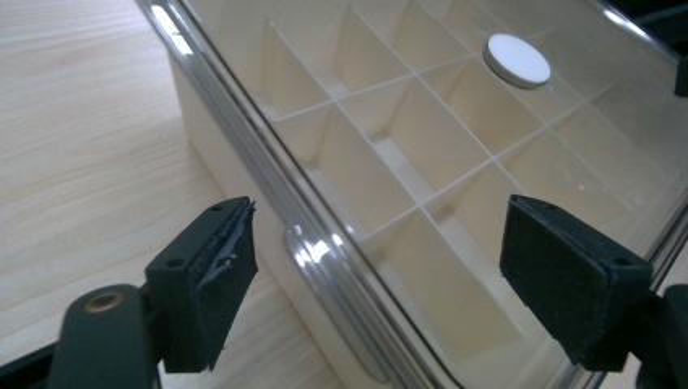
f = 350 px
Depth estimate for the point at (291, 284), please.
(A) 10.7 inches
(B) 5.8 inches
(B)
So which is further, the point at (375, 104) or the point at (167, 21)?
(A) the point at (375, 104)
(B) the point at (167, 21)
(A)
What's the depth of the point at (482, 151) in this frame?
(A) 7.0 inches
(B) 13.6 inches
(A)
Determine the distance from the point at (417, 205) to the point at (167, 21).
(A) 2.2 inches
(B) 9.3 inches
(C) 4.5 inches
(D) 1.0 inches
(C)
